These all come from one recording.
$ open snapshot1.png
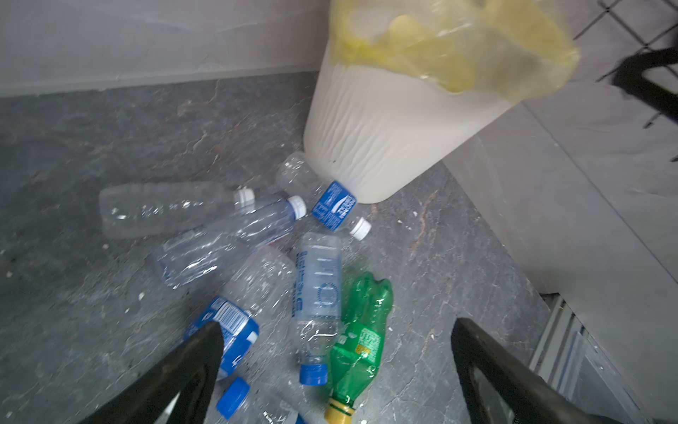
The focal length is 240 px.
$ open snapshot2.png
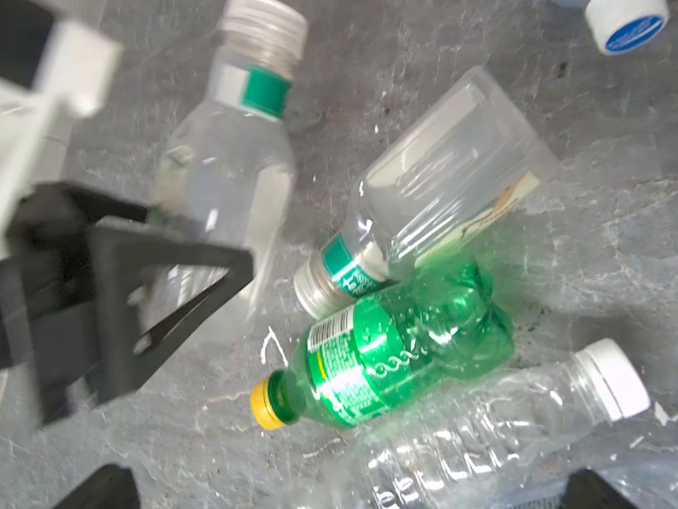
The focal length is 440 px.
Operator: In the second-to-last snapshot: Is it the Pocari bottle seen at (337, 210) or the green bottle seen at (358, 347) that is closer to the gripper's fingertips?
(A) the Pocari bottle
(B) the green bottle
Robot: B
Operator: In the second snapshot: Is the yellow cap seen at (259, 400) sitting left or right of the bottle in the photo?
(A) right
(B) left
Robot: B
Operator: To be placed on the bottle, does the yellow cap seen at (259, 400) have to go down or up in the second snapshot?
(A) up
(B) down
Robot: A
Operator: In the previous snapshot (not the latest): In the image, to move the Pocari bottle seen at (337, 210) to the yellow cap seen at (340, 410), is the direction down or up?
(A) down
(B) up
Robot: A
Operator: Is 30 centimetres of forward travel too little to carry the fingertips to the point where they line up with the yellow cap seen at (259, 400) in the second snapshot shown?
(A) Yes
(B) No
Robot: B
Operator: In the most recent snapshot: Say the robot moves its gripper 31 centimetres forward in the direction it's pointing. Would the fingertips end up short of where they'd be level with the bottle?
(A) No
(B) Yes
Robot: A
